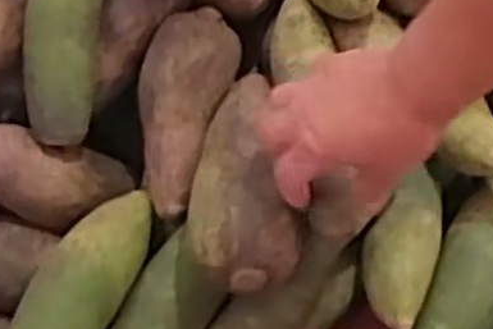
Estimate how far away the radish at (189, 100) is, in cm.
70.1
